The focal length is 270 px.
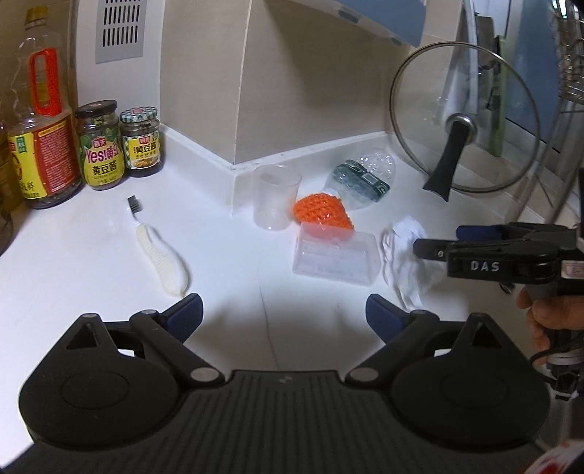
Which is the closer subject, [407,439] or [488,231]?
[407,439]

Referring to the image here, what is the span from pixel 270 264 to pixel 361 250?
0.112 meters

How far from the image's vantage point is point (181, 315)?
4.40 inches

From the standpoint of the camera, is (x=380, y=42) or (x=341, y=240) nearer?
(x=341, y=240)

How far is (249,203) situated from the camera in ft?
1.105

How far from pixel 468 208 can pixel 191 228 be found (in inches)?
20.38

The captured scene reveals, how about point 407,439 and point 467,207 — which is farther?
point 467,207

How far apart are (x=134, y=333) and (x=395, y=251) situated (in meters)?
0.260

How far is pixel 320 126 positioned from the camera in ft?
1.286

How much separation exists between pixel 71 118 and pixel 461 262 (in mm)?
475

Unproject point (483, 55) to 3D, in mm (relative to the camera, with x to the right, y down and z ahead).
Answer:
(435, -384, 380)

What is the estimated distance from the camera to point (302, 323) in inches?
8.84

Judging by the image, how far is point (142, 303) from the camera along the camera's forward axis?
213 mm

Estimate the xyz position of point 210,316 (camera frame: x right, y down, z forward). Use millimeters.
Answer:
(-63, 72, 217)

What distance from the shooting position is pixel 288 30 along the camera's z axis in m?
0.247

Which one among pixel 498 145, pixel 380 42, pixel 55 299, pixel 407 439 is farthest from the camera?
pixel 498 145

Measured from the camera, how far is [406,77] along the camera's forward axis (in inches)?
20.23

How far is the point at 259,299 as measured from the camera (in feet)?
0.786

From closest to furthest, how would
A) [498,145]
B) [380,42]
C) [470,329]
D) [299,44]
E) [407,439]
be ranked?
[407,439] < [470,329] < [299,44] < [380,42] < [498,145]

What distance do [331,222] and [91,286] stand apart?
10.39 inches

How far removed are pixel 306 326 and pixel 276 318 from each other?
1.03 inches

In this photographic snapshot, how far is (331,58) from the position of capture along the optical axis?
1.052 feet

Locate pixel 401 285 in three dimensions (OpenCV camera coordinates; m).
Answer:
(0.122, 0.056, 0.262)
